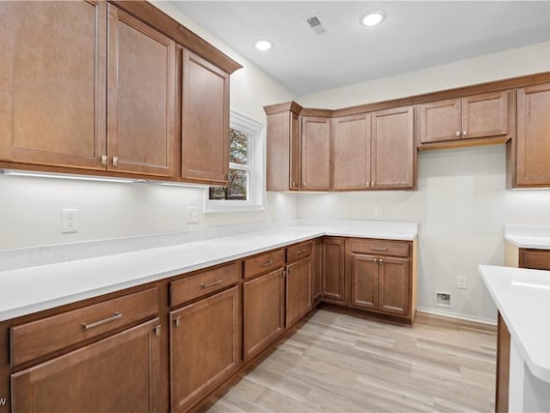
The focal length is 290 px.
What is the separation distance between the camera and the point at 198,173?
6.71 ft

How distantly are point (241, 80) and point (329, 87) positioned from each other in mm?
1395

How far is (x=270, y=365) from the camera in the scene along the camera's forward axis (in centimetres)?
225

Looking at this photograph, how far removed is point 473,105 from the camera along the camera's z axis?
2879 millimetres

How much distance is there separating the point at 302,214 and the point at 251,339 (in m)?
2.24

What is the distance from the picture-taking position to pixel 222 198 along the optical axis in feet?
9.67

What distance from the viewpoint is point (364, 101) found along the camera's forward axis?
3.70m

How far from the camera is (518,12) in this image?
7.83 ft

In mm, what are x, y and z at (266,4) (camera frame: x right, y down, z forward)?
(-70, -1548, 2216)

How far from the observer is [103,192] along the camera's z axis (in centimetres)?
176

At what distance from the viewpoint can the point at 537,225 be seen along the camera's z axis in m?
2.89

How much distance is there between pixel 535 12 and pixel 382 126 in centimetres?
140

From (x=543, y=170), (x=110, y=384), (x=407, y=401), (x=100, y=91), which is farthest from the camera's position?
(x=543, y=170)

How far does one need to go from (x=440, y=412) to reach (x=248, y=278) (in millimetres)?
1413

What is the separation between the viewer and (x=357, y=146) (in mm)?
3409

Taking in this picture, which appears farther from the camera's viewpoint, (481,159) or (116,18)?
(481,159)

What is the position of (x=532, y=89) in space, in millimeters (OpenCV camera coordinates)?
(2273, -1037, 2675)

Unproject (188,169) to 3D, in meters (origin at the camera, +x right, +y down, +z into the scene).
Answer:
(-0.59, -0.25, 1.97)

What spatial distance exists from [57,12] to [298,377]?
8.39 feet

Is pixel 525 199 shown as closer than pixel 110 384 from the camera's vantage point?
No

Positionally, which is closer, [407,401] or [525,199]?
[407,401]

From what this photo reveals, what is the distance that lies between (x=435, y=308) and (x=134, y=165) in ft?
11.2

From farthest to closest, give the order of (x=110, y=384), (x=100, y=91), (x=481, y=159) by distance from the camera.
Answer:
(x=481, y=159) → (x=100, y=91) → (x=110, y=384)
